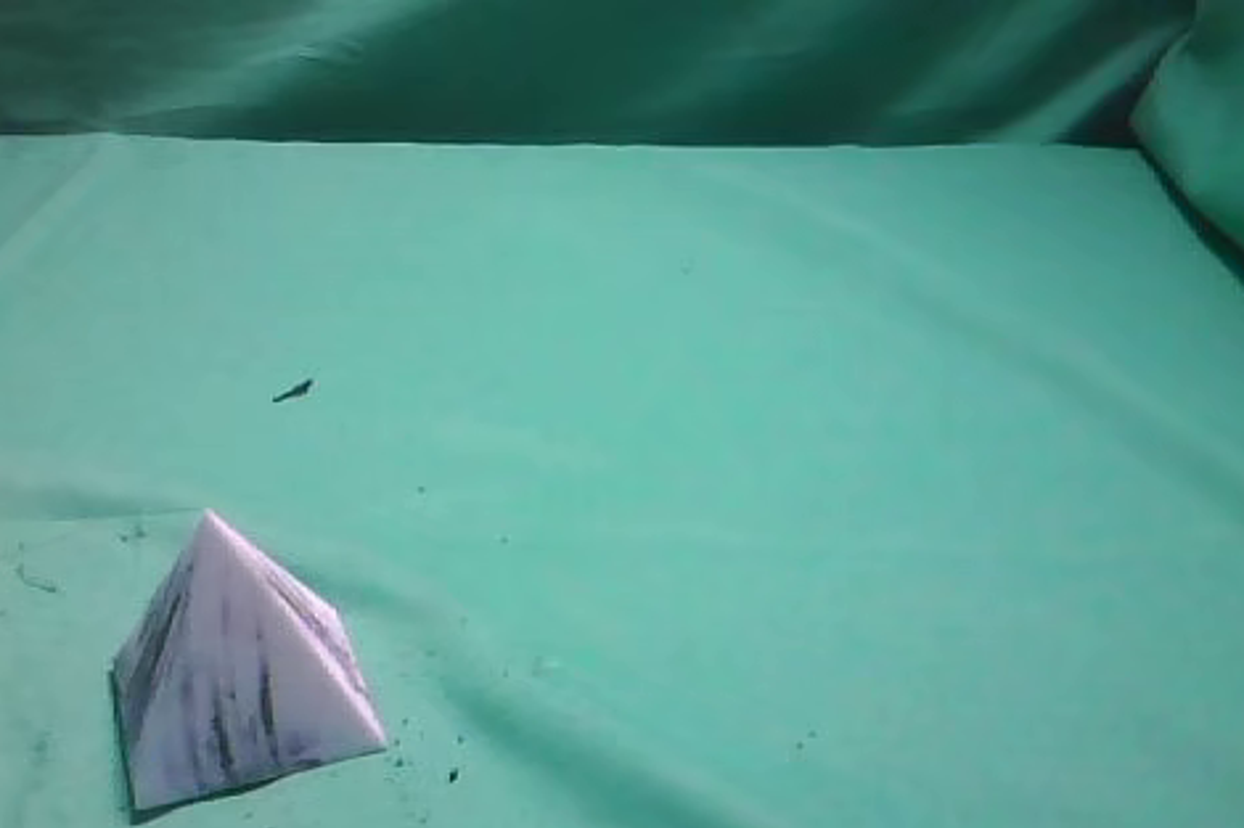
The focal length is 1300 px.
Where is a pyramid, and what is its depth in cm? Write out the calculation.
Location: (236, 681)
Endpoints: (194, 531), (262, 779)
Apparent size = √((262 - 194)² + (779 - 531)²) = 257 px
Physical size ≈ 6.1 cm
Distance from the camera = focal length × physical size / apparent size = 1300 × 6.1 / 257 = 30.9 cm
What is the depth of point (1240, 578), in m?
0.388
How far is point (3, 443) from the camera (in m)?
0.444
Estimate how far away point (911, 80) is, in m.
0.632
